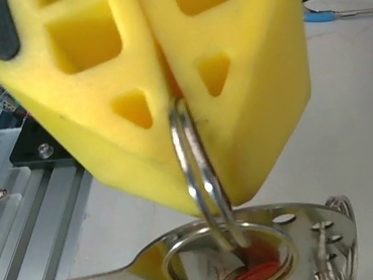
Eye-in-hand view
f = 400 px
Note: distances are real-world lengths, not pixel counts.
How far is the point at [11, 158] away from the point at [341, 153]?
0.284 m
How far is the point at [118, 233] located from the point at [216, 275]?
0.214 m
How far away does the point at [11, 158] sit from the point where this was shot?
0.365 m
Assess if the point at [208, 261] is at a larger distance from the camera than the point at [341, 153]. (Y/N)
N
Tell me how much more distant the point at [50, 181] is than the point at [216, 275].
0.254 m
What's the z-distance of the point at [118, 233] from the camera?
0.299 m
